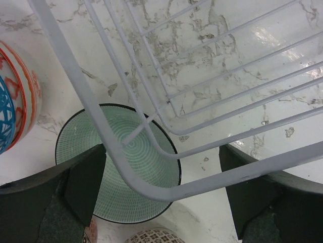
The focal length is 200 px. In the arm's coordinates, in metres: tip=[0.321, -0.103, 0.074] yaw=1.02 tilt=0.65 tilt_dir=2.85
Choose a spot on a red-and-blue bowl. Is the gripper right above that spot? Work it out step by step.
Red-and-blue bowl: at (15, 101)
Spot straight below the gripper: (174, 125)
Offset right in the image ~ -0.113 m
Offset up in the image ~ 0.034 m
Image right, in the arm's axes = (cos(yaw), sin(yaw)) = (cos(1.02), sin(1.02)) = (0.523, 0.852)
Image up, in the arm's axes = (-sin(yaw), cos(yaw)) = (-0.852, 0.523)
Move = offset right * image right + offset up * image up = -0.113 * (0.523, 0.852) + 0.034 * (-0.852, 0.523) = (-0.088, -0.078) m
New position = tip + move = (0.321, -0.103) + (-0.088, -0.078) = (0.233, -0.181) m
Distance to move = sqrt((-0.088)**2 + (-0.078)**2) = 0.118 m
Lined up (within 0.02 m)? 0.118 >= 0.02, so no
